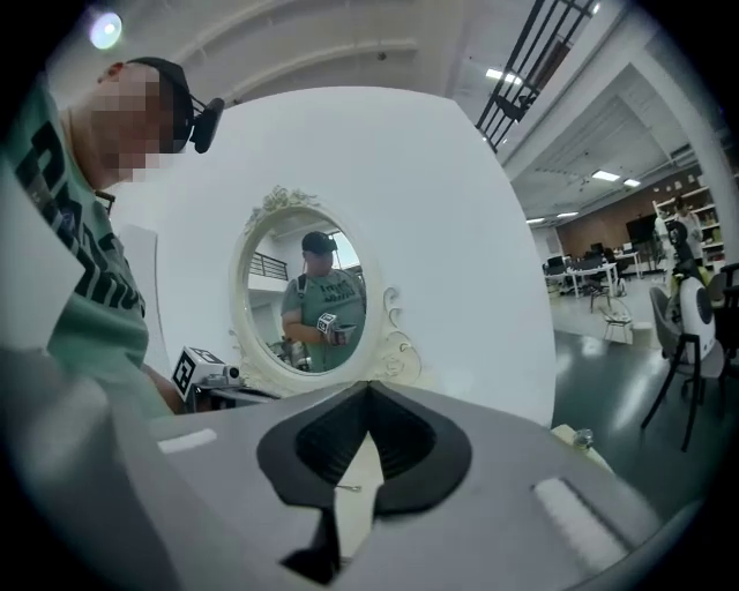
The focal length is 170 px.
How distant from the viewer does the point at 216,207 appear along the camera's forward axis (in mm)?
528

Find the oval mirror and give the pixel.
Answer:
(306, 306)

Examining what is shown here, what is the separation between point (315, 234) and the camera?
0.554 m

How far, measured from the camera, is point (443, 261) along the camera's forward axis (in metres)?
0.527

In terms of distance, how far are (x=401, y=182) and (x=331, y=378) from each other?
2.236ft

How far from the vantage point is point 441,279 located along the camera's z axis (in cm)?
52.6

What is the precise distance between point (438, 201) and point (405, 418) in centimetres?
63.4

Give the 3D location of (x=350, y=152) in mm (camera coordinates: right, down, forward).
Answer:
(-75, -523, 541)

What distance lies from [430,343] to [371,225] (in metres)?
0.416

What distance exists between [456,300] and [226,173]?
41.16 inches

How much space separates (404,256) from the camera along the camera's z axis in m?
0.529

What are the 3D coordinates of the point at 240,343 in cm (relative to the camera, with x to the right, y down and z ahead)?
(-45.0, 17.1, 51.3)

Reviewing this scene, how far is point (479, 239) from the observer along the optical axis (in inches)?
20.84

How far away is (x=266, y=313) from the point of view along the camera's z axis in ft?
1.846

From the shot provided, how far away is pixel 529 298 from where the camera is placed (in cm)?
51.9
